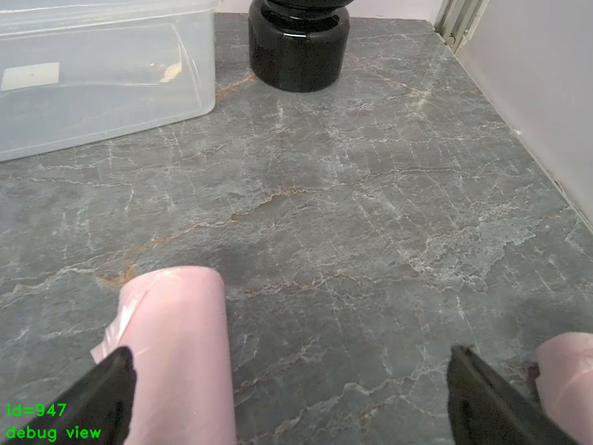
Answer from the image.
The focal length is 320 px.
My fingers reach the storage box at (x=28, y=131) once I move seventeen centimetres to the left, three centimetres up and fourteen centimetres forward.
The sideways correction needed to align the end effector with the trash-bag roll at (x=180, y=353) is four centimetres to the left.
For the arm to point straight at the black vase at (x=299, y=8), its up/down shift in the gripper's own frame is nine centimetres up.
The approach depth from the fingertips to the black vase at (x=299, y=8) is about twenty-one centimetres.
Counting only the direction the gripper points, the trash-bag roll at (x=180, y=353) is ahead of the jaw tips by two centimetres.
